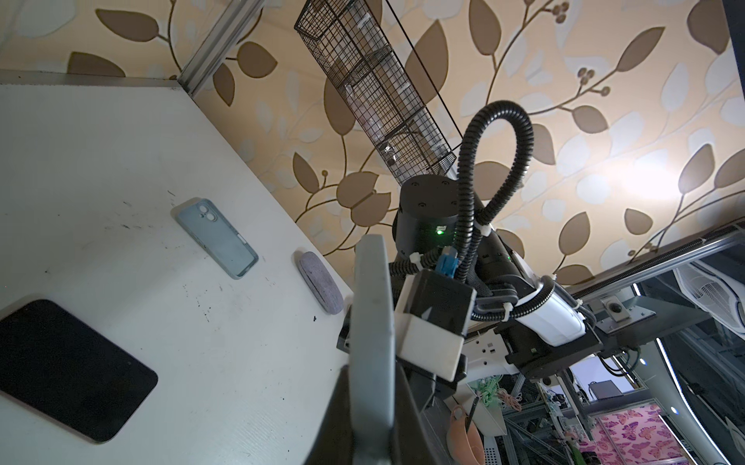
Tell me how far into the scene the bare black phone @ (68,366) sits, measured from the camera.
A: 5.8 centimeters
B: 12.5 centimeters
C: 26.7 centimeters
C: 26.7 centimeters
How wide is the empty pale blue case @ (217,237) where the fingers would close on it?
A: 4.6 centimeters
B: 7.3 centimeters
B: 7.3 centimeters
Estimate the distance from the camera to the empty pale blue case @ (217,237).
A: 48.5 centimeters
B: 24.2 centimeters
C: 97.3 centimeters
A: 48.5 centimeters
